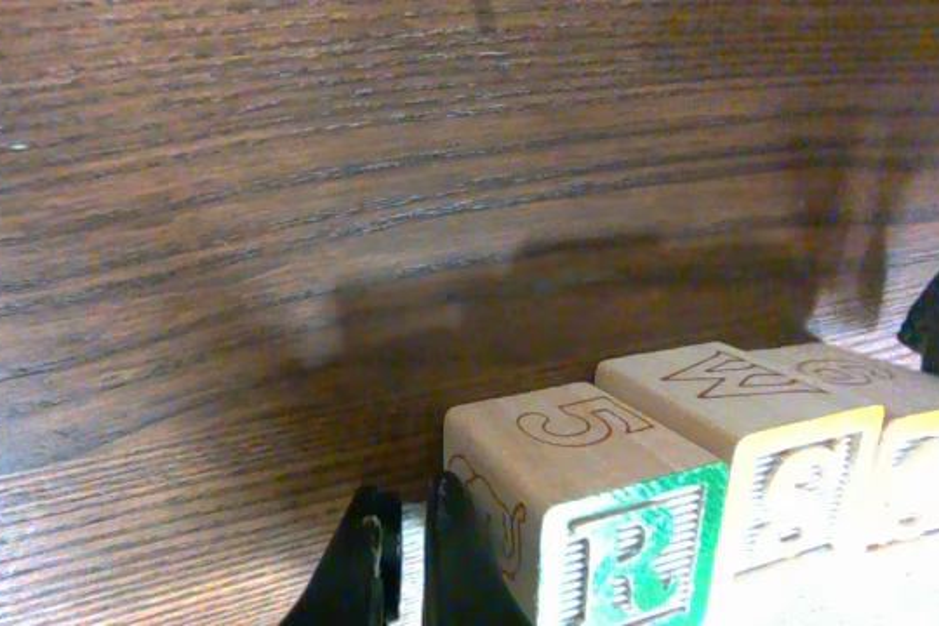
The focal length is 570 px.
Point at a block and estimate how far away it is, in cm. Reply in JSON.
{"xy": [593, 487], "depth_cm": 7.3}
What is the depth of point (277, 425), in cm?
8.9
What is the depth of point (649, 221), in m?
0.10
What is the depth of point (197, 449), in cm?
8.6
